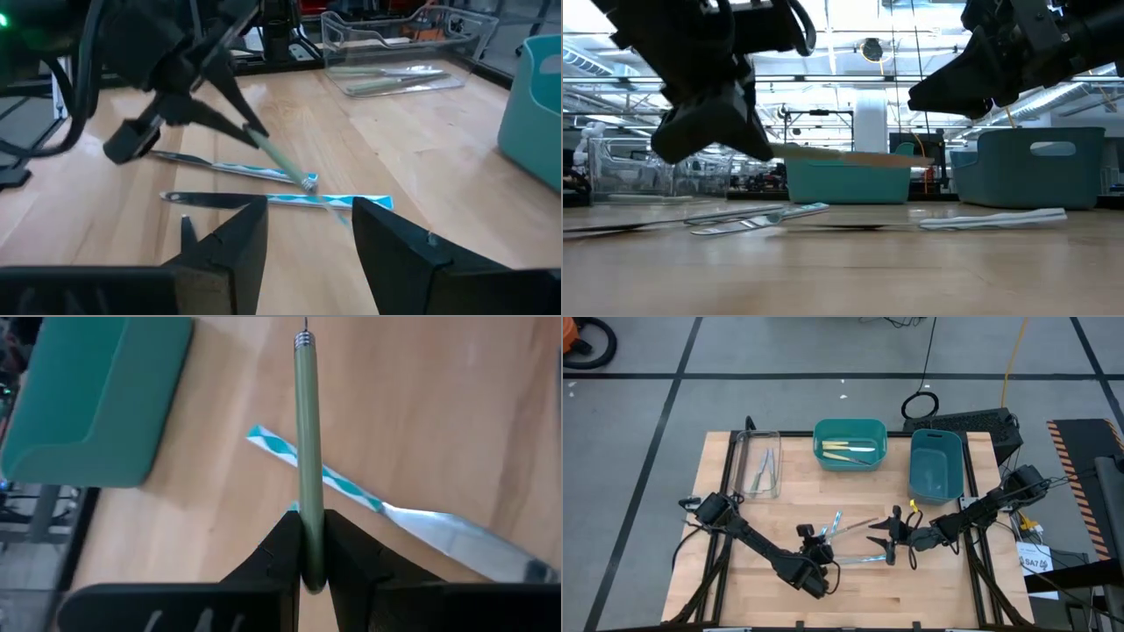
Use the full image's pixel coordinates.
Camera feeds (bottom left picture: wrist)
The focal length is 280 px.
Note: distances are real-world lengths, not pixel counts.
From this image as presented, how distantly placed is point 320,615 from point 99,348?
47.5 cm

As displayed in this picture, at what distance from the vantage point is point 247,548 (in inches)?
8.30

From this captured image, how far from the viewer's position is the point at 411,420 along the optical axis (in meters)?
0.15

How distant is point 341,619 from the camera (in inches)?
3.16

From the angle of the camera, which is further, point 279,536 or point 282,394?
point 282,394

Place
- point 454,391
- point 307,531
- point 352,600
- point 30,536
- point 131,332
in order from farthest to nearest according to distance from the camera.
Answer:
point 30,536, point 131,332, point 454,391, point 307,531, point 352,600

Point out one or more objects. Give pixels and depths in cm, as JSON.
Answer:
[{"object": "pale green-handled utensil", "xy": [307, 448], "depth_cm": 10.2}]

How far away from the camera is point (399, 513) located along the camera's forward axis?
0.14 metres

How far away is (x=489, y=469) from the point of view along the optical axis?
12.7 centimetres

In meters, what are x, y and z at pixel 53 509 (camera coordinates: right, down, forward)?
(-1.926, 0.263, 2.356)

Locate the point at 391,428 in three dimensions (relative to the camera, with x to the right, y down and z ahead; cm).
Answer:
(6.2, -2.8, 16.1)

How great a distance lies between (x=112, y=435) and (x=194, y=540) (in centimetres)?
14.6

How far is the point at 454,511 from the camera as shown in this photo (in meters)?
0.13

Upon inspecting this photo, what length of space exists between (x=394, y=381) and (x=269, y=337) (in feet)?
0.45

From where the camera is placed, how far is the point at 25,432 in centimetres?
37.1

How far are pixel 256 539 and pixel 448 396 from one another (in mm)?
149

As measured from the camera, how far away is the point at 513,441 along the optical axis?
0.406ft

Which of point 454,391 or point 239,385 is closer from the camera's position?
point 454,391
